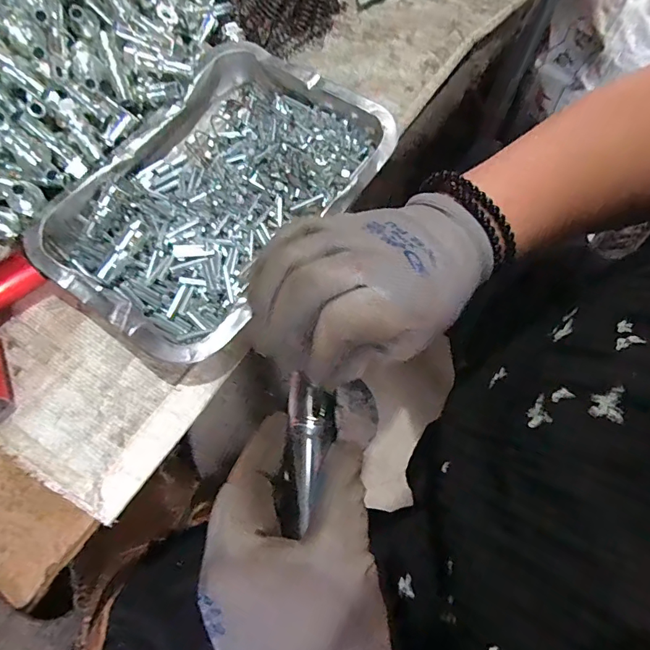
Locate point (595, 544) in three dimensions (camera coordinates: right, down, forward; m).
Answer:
(0.114, 0.093, 0.191)

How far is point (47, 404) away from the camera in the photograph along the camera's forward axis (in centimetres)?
30.3

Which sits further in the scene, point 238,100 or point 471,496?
point 238,100

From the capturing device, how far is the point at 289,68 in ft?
1.248

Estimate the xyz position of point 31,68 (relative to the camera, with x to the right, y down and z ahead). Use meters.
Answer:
(-0.214, -0.187, 0.329)

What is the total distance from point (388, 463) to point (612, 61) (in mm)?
729

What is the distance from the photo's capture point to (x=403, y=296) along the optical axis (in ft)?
0.689

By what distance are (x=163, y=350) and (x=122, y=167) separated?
0.161 meters

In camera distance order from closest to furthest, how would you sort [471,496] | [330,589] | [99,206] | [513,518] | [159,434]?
[330,589] → [513,518] → [471,496] → [159,434] → [99,206]

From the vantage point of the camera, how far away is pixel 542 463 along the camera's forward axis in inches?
8.91

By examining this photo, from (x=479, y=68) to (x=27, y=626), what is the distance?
0.540 metres

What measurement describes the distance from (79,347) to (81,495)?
0.330ft

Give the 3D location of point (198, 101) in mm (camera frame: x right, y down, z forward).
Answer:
(-107, -189, 381)

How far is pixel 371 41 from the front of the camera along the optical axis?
0.430 meters

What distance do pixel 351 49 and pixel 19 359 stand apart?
0.390m

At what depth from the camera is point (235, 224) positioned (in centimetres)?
33.6

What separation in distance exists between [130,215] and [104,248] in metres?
0.032

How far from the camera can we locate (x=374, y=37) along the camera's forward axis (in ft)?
1.418

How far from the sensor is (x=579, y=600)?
182 mm

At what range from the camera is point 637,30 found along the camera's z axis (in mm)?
609

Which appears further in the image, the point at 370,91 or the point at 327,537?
the point at 370,91

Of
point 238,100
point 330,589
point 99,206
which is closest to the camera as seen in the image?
point 330,589
